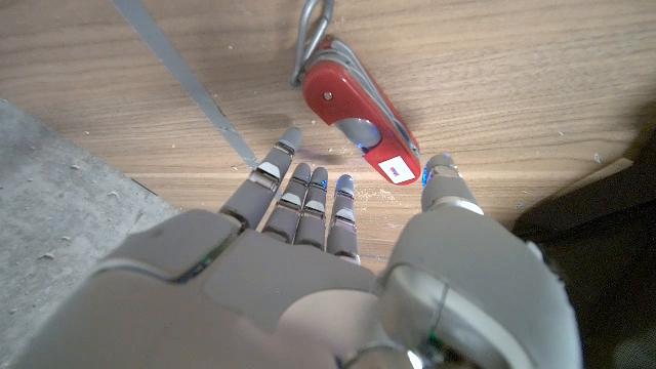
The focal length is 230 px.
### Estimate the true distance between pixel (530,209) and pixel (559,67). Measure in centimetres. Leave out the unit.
16

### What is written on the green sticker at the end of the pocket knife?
The sticker on the pocket knife is white, not green.

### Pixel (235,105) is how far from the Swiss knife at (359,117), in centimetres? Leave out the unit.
11

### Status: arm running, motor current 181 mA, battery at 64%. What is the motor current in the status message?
181 mA

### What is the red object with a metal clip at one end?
A folding pocket knife

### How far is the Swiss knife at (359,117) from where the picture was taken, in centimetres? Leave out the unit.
14

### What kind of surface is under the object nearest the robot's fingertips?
A wood-grain surface

